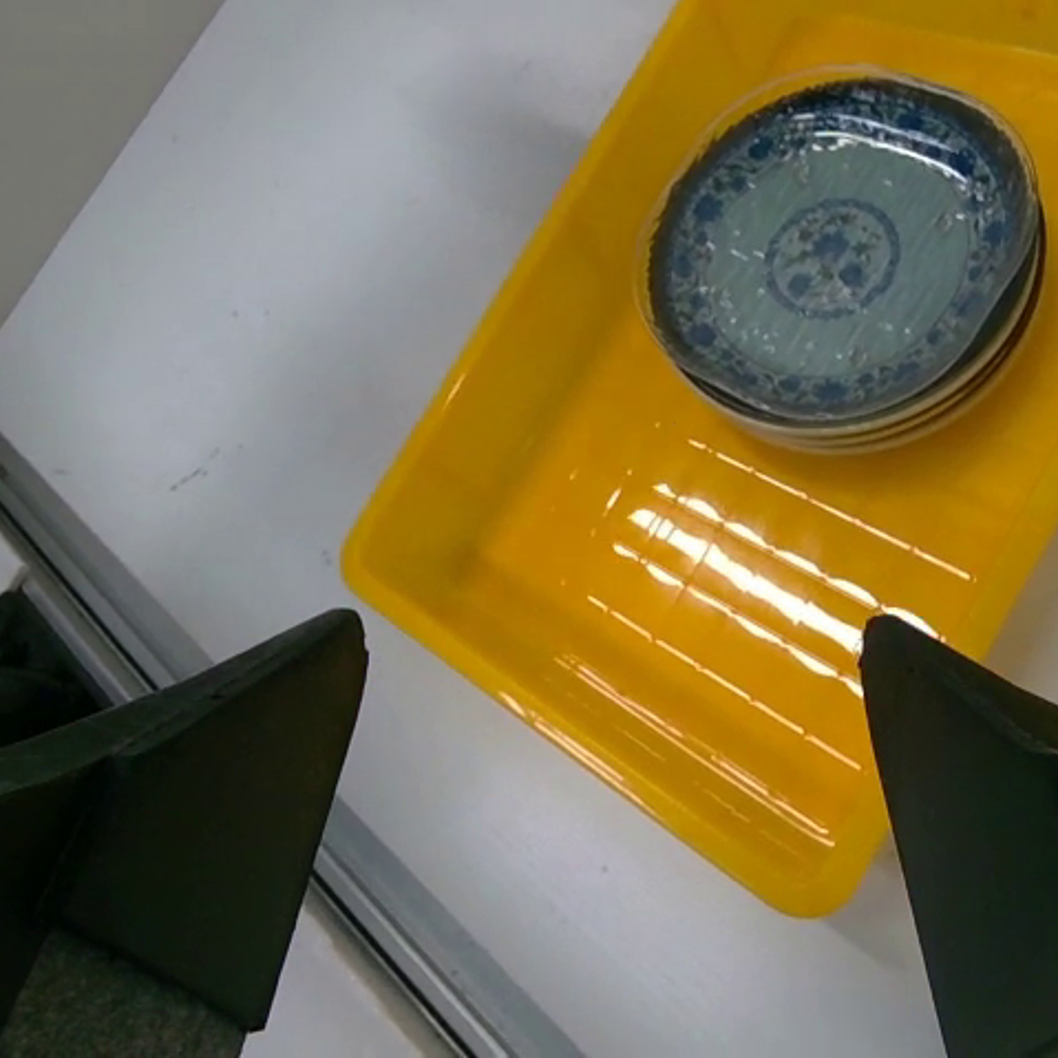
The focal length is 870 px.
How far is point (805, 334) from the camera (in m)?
0.34
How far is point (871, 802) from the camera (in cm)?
27.0
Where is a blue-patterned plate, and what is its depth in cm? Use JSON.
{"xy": [840, 241], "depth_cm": 34.9}
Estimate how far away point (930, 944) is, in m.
0.11
